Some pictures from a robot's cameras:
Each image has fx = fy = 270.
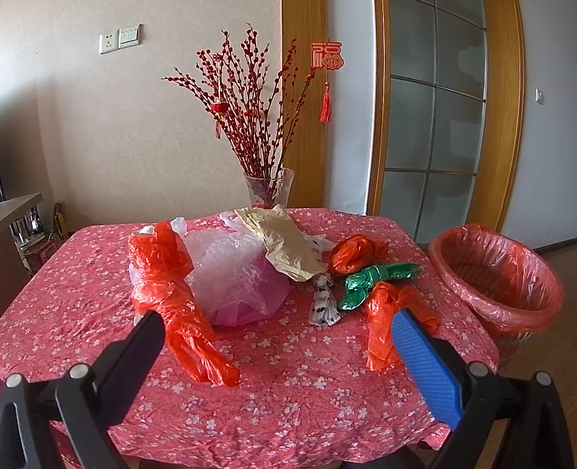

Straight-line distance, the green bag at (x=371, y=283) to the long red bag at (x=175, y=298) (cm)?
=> 22.2
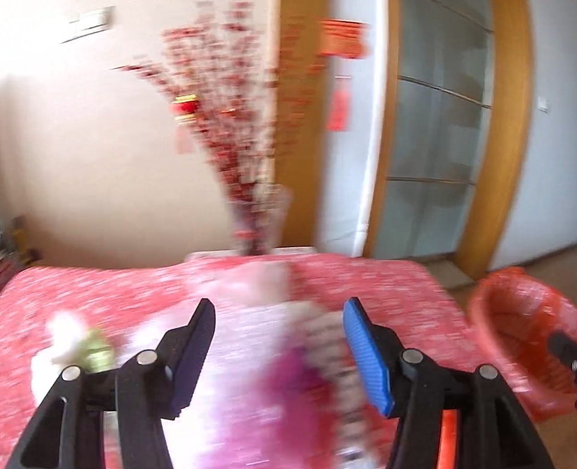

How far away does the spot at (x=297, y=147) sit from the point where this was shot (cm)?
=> 80.0
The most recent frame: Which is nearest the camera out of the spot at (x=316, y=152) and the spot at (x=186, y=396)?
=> spot at (x=186, y=396)
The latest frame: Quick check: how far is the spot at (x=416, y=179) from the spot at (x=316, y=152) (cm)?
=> 79.9
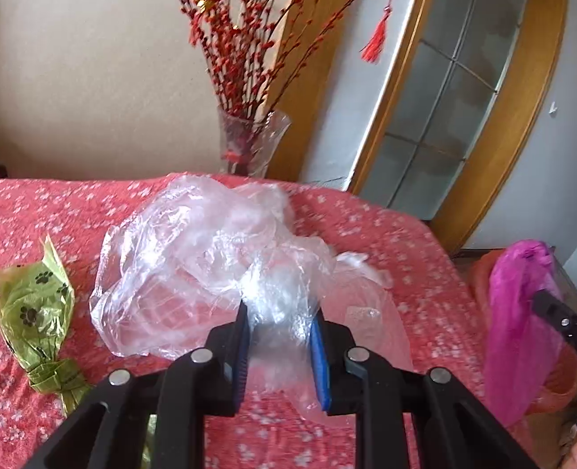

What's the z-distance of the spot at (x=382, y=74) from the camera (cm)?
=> 71.8
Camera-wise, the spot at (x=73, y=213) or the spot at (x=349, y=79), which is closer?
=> spot at (x=73, y=213)
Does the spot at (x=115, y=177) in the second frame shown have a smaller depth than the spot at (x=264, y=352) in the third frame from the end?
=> No.
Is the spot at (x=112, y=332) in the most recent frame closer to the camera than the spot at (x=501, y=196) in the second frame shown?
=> Yes.
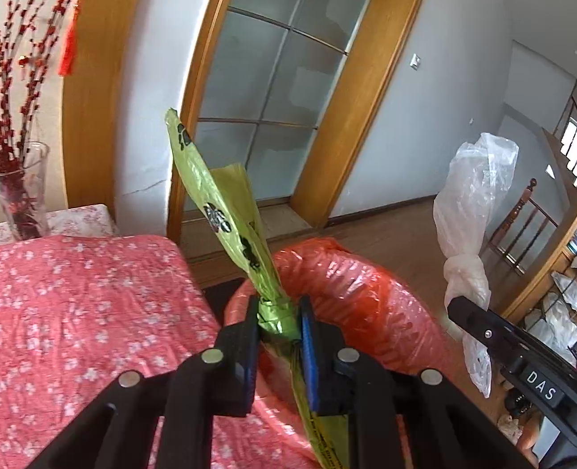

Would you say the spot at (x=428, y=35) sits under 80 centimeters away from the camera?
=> No.
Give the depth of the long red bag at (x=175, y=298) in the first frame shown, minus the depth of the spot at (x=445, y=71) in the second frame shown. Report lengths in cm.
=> -83.5
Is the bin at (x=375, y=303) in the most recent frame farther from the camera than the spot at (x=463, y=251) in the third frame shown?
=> No.
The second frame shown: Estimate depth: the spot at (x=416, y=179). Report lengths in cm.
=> 134.0
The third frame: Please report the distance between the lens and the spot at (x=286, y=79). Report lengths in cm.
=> 66.8
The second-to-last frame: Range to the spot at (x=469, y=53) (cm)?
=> 94.6
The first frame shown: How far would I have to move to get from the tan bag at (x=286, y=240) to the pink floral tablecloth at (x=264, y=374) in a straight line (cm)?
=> 16.6
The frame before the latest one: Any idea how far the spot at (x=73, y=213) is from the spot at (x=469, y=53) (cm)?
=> 164.8
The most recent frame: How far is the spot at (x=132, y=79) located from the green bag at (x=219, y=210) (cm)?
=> 72.8
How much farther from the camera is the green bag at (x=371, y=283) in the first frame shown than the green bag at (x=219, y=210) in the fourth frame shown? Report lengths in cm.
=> 22.1
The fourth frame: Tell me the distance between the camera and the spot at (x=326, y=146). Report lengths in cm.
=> 154.8
